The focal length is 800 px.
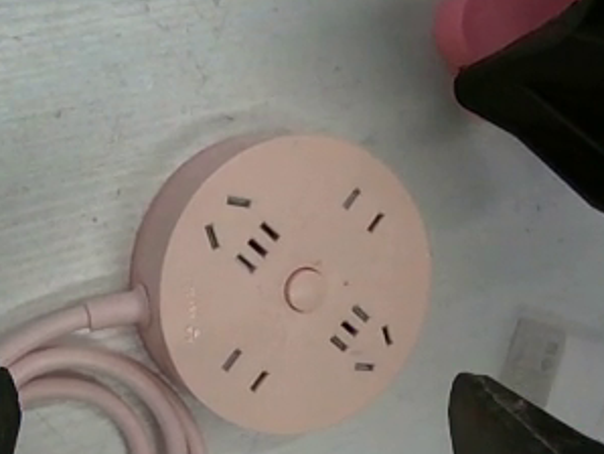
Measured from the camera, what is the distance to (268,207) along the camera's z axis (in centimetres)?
25.3

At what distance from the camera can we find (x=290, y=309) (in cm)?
26.0

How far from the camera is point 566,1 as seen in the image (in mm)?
317

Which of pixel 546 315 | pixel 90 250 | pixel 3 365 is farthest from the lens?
pixel 546 315

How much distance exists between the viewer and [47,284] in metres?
0.251

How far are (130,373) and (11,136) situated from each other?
0.083m

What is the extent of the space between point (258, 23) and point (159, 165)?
5.9 centimetres

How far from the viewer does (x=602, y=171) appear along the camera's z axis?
263 mm

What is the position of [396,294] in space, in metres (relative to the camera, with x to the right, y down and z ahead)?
(0.033, 0.024, 0.279)

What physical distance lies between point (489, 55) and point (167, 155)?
0.114 m

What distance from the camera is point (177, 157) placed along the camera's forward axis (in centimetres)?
26.7

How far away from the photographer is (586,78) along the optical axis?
25.1cm

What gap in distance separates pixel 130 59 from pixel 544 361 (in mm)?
200

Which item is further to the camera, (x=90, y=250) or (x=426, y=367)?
(x=426, y=367)

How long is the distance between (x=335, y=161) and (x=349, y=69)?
48 mm

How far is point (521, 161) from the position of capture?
336 mm

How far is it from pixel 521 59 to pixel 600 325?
160 millimetres

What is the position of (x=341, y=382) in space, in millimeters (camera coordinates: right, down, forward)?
(13, 53, 272)

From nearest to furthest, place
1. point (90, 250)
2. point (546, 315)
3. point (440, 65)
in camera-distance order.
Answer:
point (90, 250)
point (440, 65)
point (546, 315)

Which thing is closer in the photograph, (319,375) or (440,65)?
(319,375)

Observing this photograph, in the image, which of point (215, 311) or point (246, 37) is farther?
point (246, 37)

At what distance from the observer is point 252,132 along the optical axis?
279 mm

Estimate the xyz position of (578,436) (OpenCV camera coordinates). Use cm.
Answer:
(3.8, 2.9, 10.8)
